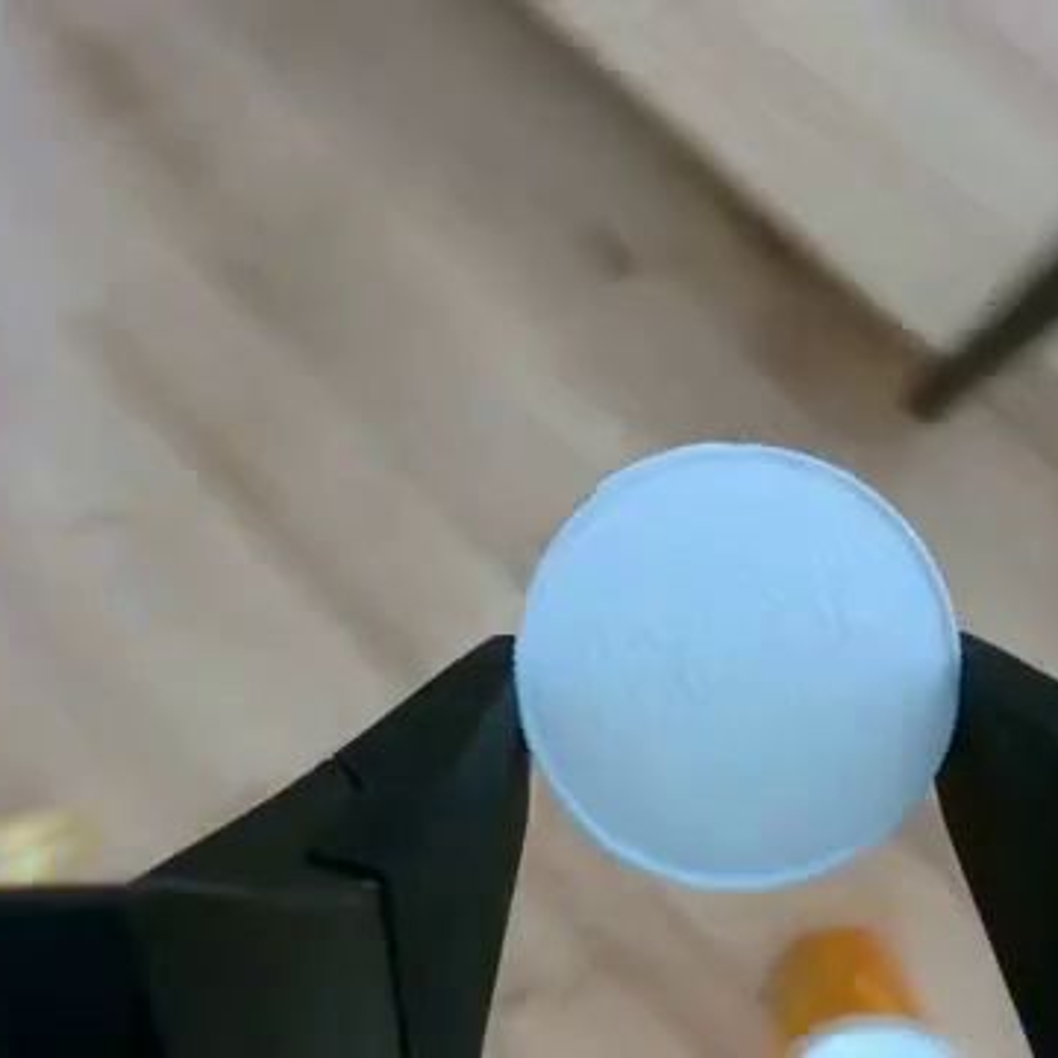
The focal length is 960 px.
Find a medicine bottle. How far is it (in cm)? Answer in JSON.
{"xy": [739, 700], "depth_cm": 9.1}
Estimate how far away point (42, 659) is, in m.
0.270
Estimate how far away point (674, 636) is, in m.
0.092
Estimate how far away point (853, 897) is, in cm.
24.7
